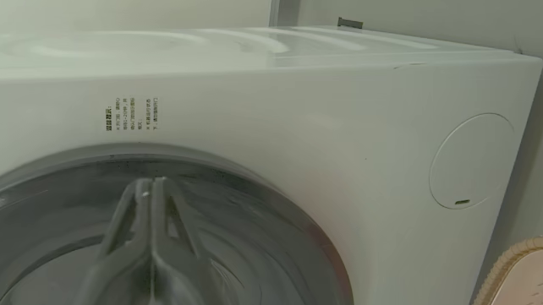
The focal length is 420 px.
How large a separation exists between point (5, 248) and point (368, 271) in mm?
391

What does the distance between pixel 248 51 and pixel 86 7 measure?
0.520 metres

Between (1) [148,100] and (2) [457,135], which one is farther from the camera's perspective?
(2) [457,135]

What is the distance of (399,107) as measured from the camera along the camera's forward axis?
1.488ft

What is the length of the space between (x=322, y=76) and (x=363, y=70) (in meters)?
0.040

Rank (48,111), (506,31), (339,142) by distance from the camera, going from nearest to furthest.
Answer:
(48,111), (339,142), (506,31)

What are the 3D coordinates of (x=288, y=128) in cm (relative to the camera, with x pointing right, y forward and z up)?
(1.5, 42.0, 2.3)

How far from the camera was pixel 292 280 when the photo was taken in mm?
438

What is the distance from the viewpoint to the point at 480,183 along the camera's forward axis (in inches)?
20.35

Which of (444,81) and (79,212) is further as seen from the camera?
(444,81)

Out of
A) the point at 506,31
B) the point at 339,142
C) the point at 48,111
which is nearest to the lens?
the point at 48,111

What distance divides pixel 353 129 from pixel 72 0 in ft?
2.204

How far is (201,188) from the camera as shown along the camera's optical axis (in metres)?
0.378

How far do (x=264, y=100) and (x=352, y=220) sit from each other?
6.62 inches

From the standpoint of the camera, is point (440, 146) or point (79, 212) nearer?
point (79, 212)

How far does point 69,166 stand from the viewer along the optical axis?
0.336 m

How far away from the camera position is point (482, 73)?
47.6 centimetres

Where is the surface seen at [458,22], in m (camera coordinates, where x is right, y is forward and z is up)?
(0.246, 0.641, 0.175)

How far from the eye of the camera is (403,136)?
1.524 feet

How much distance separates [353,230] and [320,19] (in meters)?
0.631

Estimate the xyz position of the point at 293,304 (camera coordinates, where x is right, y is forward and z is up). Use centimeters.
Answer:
(2.3, 45.2, -16.2)

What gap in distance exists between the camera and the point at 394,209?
48.9 centimetres

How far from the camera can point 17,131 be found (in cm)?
33.0
